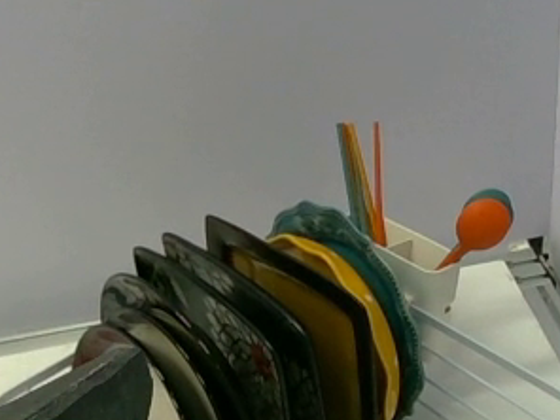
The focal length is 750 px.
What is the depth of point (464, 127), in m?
0.779
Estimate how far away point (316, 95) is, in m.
0.730
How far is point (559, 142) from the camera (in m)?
0.791
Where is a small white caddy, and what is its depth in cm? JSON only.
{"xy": [420, 269], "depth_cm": 60.4}
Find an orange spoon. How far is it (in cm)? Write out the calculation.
Location: (483, 220)
Edge pixels: (456, 223), (498, 244)
Span in the image = √((498 - 456)² + (244 - 223)²) = 47 px
Actual span ≈ 3.7 cm
Distance from the camera = focal length × actual span / span in the image = 750 × 3.7 / 47 = 59.0 cm
